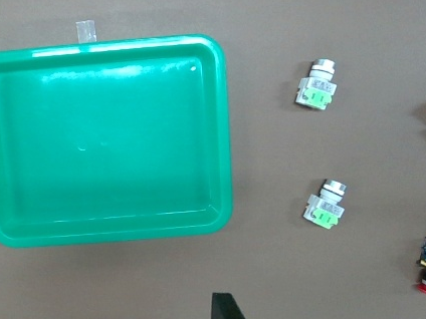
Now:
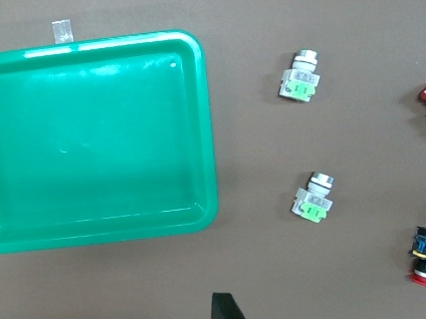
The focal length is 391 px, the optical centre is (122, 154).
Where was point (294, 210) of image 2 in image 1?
[306, 215]
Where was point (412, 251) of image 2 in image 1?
[420, 261]
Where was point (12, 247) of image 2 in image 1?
[27, 241]
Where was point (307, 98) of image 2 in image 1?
[323, 106]
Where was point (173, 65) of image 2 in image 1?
[193, 69]
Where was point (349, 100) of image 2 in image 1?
[363, 110]
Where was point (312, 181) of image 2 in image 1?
[325, 187]
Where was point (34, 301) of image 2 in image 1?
[45, 297]
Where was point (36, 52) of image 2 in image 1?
[59, 51]
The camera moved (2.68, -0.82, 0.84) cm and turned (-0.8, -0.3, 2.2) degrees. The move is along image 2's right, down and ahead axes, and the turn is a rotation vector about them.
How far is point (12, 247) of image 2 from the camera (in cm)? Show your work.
Same point in image 1: (27, 241)
Lens distortion: small
Corrected for the turn = (27, 241) rotated by (0.8, 0.3, -2.2) degrees = (33, 239)
Disparity in x = 33 - 12 = 21 px
Pixels from centre = 33 - 122 = -89 px
Depth = (focal length · move right - pixels from centre · move ahead) / disparity = (391 · 2.68 - (-89) · 0.84) / 21 = (1047.88 - (-74.76)) / 21 = 1122.64 / 21 = 53.5 cm
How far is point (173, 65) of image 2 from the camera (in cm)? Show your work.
Same point in image 1: (193, 69)
Lens distortion: small
Corrected for the turn = (193, 69) rotated by (0.8, 0.3, -2.2) degrees = (192, 60)
Disparity in x = 192 - 173 = 19 px
Pixels from centre = 192 - 122 = 70 px
Depth = (focal length · move right - pixels from centre · move ahead) / disparity = (391 · 2.68 - 70 · 0.84) / 19 = (1047.88 - 58.8) / 19 = 989.08 / 19 = 52.1 cm
